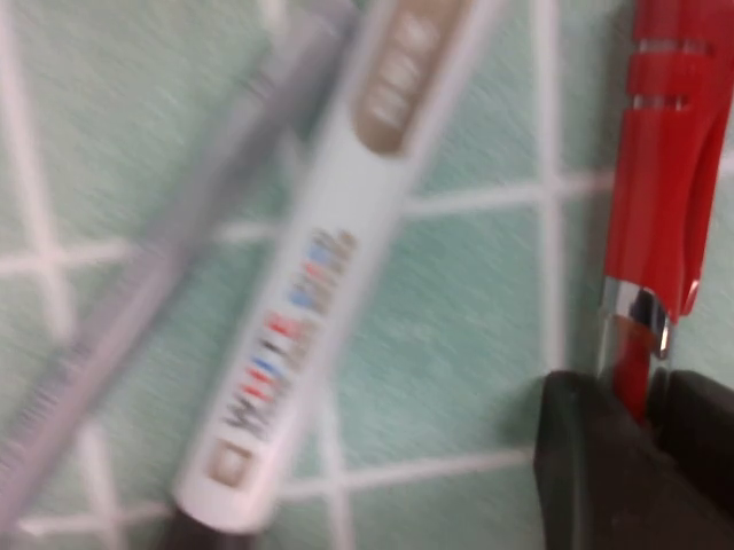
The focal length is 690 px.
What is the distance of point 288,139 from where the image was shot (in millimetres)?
106

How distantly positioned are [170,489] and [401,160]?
2.73 inches

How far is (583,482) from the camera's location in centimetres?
8.1

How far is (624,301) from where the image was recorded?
0.354 ft

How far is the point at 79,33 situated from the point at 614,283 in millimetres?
89

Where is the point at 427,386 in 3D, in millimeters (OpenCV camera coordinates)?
(11, 17, 118)

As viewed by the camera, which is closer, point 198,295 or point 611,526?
point 611,526

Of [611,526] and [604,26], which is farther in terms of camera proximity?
[604,26]

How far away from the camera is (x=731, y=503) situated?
0.312 feet

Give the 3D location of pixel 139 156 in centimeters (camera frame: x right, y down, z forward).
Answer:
(-3.4, -2.0, 10.6)

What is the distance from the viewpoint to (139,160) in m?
0.107

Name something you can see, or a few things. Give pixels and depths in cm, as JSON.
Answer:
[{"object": "red barrel", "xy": [665, 172], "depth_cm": 10.2}]

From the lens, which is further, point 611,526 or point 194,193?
point 194,193

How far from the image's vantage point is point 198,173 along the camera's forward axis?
107 mm

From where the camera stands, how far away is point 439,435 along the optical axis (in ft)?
0.394

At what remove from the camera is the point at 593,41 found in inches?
4.11

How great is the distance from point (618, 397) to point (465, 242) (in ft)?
0.113

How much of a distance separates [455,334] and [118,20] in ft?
0.232
